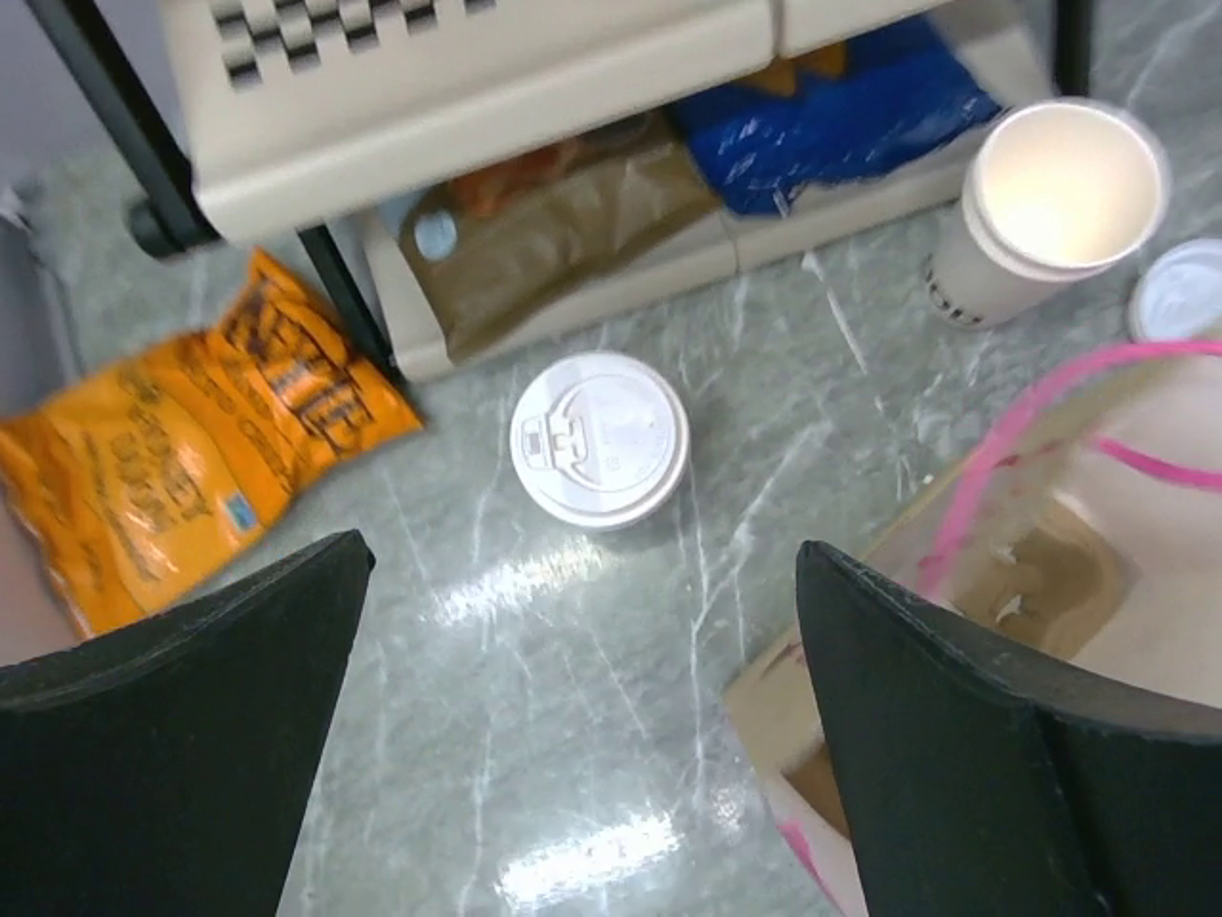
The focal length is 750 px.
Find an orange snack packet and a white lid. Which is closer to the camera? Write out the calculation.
Orange snack packet: at (155, 469), depth ≈ 48.5 cm
White lid: at (600, 440), depth ≈ 36.9 cm
Depths: 36.9 < 48.5
Closer to the camera: white lid
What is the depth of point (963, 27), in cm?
48.8
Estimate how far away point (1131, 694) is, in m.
0.075
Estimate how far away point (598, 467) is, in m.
0.367
